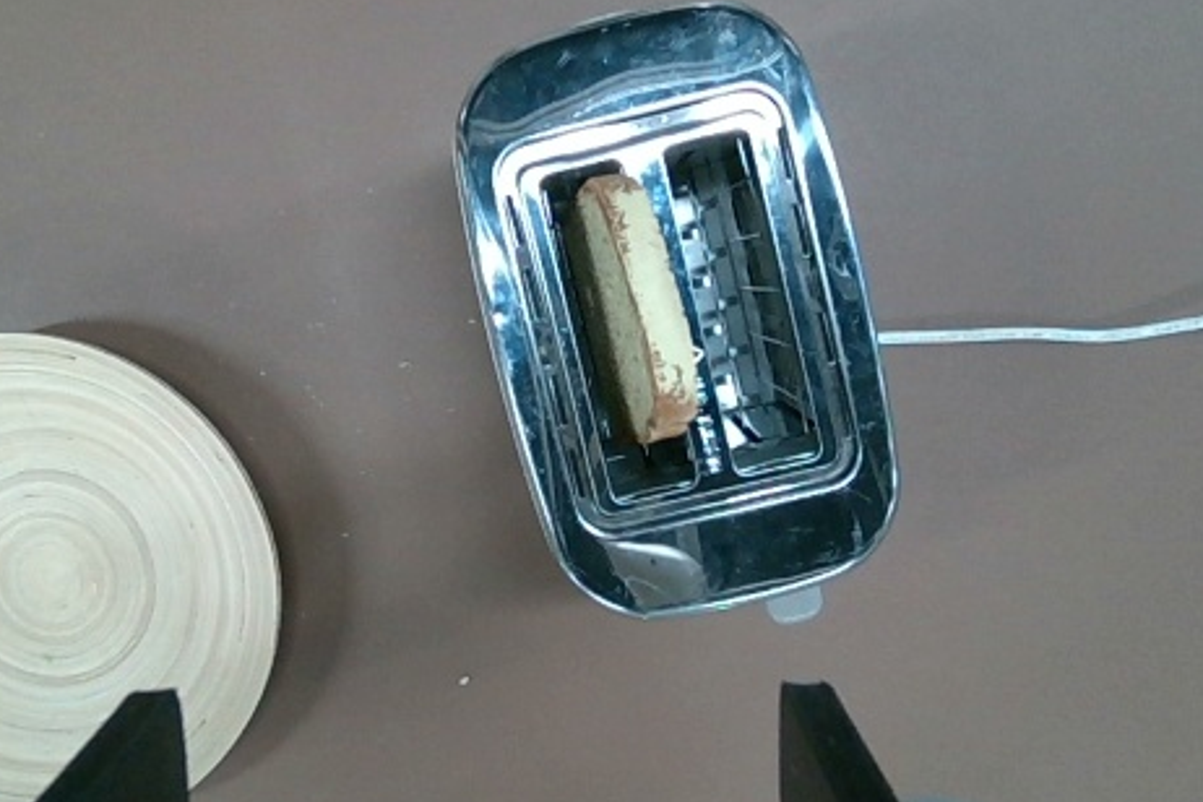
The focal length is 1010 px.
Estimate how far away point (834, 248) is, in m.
0.41
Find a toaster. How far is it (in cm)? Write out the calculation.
Location: (722, 558)
Edge pixels: (612, 19), (741, 601)
Span in the image = √((741 - 612)² + (601 - 19)²) = 596 px
Physical span ≈ 24.6 cm
Distance = focal length × physical span / span in the image = 1010 × 24.6 / 596 = 41.7 cm
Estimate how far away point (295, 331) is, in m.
0.61
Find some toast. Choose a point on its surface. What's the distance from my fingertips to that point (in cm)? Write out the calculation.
Where the fingertips would meet: at (484, 704), depth ≈ 16.4 cm
Toast: at (636, 342), depth ≈ 38.8 cm
Forward = object depth - fingertip depth = 38.8 - 16.4 = 22.4 cm
Right of the fingertips ≈ 4.4 cm
Down from the fingertips ≈ -5.8 cm
Distance = √(forward² + right² + down²) = √(22.4² + 4.4² + (-5.8)²) = 23.6 cm
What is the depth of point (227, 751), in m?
0.58
